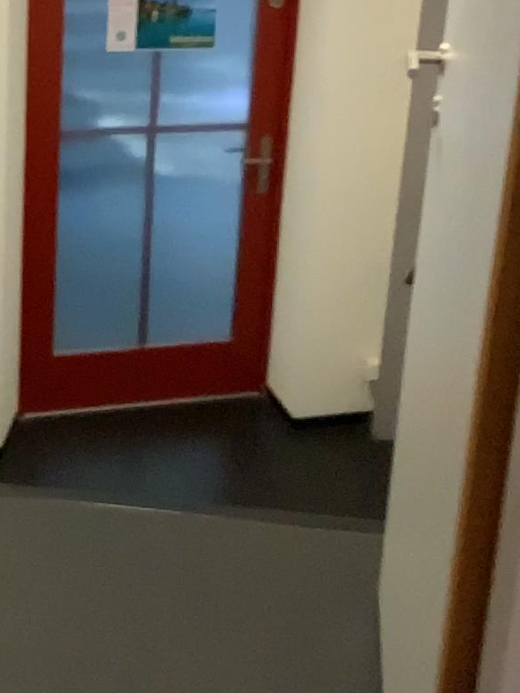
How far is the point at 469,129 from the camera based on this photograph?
1922 millimetres

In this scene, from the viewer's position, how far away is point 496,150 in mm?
1751

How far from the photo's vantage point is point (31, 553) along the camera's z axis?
9.06 feet

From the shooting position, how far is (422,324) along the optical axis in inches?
81.6

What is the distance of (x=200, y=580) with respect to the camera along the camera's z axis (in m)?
2.73

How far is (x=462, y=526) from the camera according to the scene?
5.42ft
